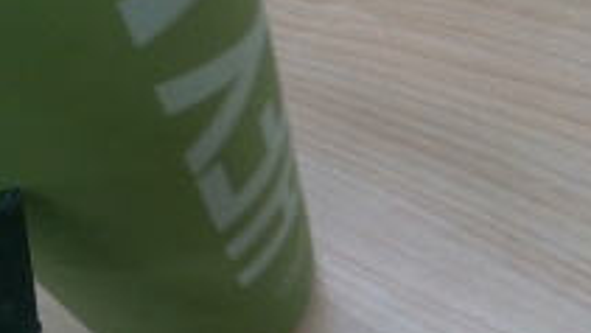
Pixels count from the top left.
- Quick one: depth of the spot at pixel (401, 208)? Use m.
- The camera sees the spot at pixel (401, 208) at a depth of 0.205m.
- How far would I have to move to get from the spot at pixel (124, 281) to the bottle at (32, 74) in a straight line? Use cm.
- The distance of the spot at pixel (124, 281) from the bottle at (32, 74) is about 5.8cm.
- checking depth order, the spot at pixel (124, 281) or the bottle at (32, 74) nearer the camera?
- Between the spot at pixel (124, 281) and the bottle at (32, 74), the one more in the foreground is the bottle at (32, 74).
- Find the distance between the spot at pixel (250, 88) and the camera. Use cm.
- Relative to the camera, the spot at pixel (250, 88) sits at a depth of 11.5cm.
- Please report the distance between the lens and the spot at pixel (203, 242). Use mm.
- The range from the camera to the spot at pixel (203, 242) is 127mm.
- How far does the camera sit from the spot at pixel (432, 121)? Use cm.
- Seen from the camera, the spot at pixel (432, 121) lies at a depth of 22.5cm.
